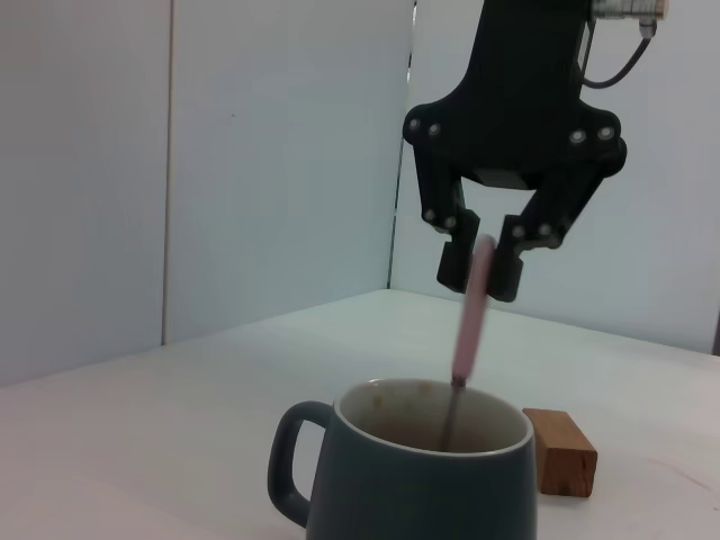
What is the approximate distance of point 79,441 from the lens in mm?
421

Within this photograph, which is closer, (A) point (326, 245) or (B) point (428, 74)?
(A) point (326, 245)

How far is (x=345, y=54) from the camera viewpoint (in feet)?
2.584

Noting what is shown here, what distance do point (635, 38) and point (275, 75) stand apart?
41.4 cm

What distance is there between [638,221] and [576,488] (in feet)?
1.597

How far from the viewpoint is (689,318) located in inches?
30.77

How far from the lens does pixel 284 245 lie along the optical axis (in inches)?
29.36

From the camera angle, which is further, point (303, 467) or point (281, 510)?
point (303, 467)

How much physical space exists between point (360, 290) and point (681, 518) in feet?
1.842

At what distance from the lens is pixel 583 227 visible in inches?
32.84

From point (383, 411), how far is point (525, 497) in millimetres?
73

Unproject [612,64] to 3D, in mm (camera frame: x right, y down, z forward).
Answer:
(300, -241, 799)

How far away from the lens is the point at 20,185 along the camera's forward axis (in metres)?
0.476

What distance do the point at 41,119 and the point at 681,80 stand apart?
25.68 inches

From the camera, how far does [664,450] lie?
481 millimetres

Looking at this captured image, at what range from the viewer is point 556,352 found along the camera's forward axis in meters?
0.712

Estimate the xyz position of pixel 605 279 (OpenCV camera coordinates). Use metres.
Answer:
(0.303, 0.008, 0.826)

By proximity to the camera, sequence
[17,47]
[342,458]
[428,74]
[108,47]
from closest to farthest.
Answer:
[342,458] < [17,47] < [108,47] < [428,74]

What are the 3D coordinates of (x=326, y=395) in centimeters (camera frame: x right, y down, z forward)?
(-2.0, 9.6, 53.4)

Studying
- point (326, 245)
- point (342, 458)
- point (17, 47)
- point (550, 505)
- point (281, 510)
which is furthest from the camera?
point (326, 245)

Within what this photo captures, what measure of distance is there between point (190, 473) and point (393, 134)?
619mm

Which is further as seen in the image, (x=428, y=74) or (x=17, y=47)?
(x=428, y=74)

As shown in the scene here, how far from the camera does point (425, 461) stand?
0.749 feet
